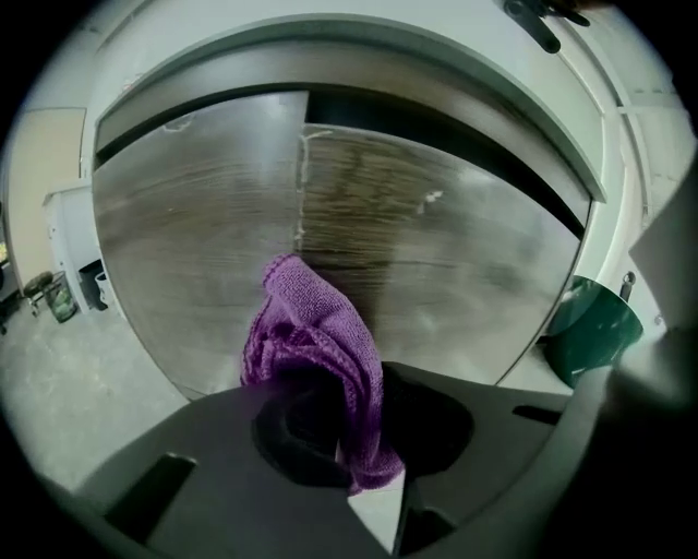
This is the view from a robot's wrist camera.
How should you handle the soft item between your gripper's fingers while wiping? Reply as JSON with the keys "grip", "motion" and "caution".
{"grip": "hold it firmly so it doesn't slip out", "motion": "wipe with smooth, gentle strokes", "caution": "keep the hard fingertips from scraping the surface"}

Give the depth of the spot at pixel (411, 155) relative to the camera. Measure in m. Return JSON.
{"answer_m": 0.069}

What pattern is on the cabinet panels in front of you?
Streaky wood grain

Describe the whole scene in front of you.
Your gripper is holding a purple cloth in front of a pair of wood-look cabinet panels set in a pale surround. A dark green bin stands to the right, and a light floor with a few items on it is visible to the left.

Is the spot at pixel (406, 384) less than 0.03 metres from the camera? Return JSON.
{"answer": false}

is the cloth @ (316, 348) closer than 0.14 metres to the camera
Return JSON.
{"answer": true}

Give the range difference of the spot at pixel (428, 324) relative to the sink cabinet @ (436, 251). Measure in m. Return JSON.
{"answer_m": 0.031}

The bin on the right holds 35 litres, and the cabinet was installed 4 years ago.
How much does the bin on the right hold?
The bin on the right holds 35 litres.

